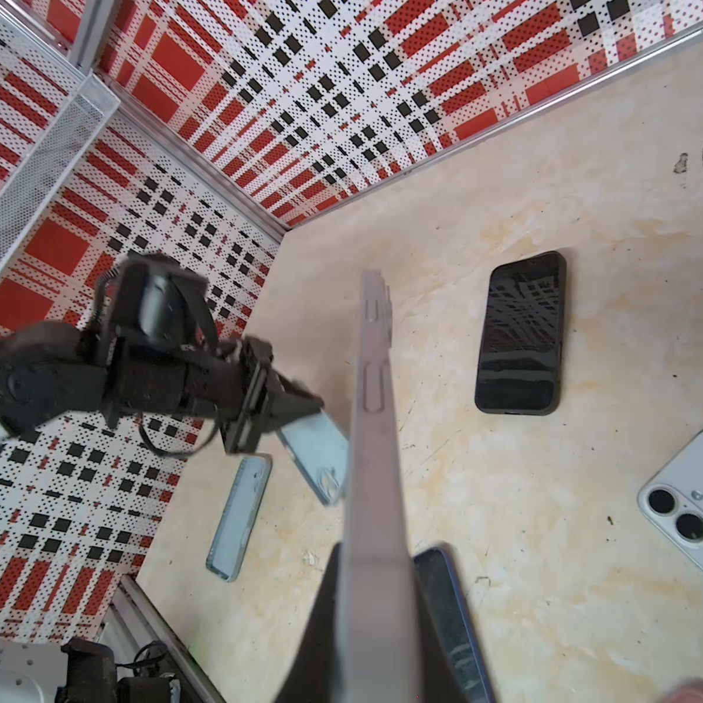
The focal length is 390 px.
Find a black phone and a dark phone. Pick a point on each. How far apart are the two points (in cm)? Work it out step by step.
Black phone: pixel (523, 328), depth ≈ 36.4 cm
Dark phone: pixel (437, 577), depth ≈ 32.0 cm
Difference in the image plane ≈ 21.0 cm
Depth difference = 36.4 - 32.0 = 4.4 cm
Straight-line distance = √(difference in the image plane² + depth difference²) = √(21.0² + 4.4²) = 21.5 cm
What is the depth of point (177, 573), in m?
0.597
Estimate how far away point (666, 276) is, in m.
0.313
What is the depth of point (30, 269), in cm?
65.0
